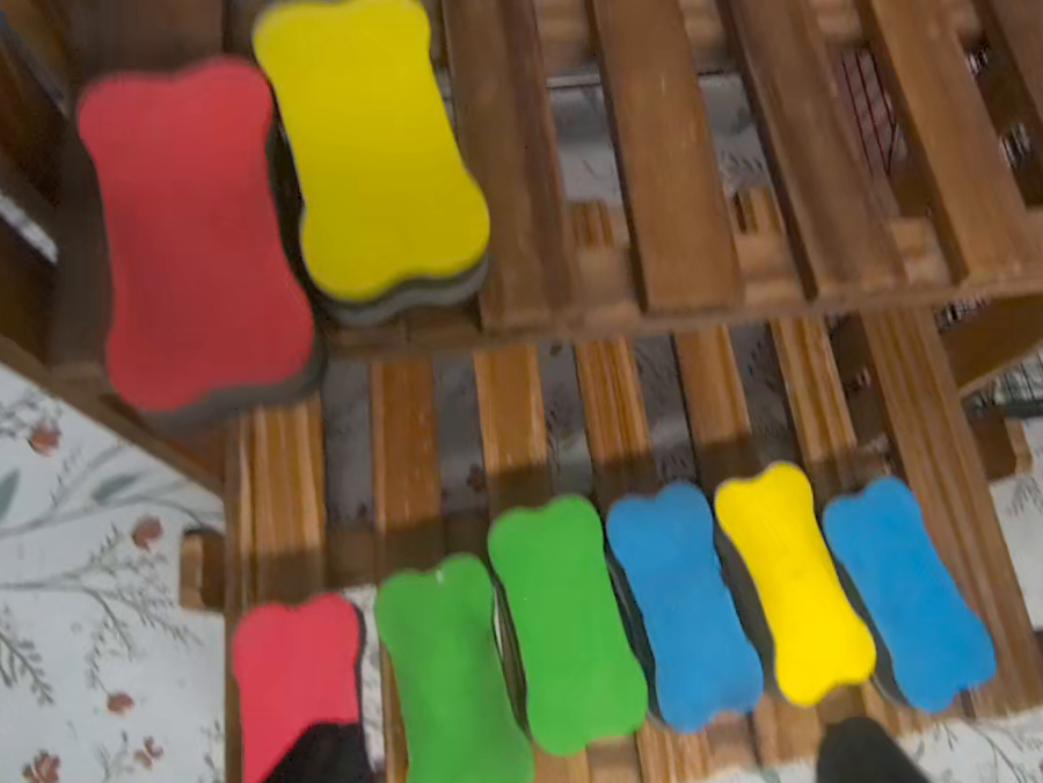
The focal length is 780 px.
[request] Tell me the width of the red eraser @ <189, 237> in the real world. Use inches.
[reply] 1.2 inches.
[request] In this picture, how far from the camera is the red eraser @ <189, 237> in inches?
[reply] 5.9 inches.
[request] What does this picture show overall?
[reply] Red, yellow, green and blue bone-shaped erasers sit on two levels of a slatted wooden rack, with a floral-patterned surface beneath.
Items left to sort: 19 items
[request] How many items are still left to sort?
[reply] There are 19 items left to sort.
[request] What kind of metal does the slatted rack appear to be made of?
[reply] Not metal; it looks like wood
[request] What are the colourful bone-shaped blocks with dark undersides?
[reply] Whiteboard erasers or sponges
